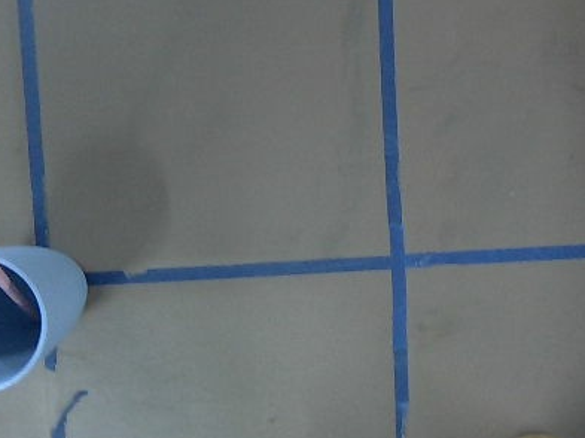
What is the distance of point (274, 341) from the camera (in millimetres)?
488

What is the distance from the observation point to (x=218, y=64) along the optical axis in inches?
18.56

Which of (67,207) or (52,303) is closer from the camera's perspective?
(52,303)

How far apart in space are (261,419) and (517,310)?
0.196m

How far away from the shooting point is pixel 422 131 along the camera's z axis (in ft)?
1.536

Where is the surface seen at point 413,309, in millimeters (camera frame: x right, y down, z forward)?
(84, 63, 480)

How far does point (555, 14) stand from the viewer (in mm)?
455

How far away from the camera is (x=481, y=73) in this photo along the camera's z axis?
0.462 metres

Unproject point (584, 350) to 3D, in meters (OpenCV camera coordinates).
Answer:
(0.205, 0.093, 0.476)

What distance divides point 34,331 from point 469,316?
0.988ft

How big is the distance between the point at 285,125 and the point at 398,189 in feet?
0.292

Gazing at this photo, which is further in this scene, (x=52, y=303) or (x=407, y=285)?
(x=407, y=285)

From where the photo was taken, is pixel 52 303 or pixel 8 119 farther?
pixel 8 119

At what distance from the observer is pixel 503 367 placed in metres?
0.481

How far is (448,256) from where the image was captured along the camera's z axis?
47.5cm

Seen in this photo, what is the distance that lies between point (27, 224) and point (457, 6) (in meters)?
0.329

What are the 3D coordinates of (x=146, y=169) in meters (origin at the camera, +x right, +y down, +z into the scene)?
(-0.099, -0.034, 0.481)

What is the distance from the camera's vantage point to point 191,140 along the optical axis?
47.8cm

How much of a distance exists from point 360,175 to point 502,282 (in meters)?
0.124

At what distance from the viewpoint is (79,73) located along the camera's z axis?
0.478 m

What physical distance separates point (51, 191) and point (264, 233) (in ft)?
0.486
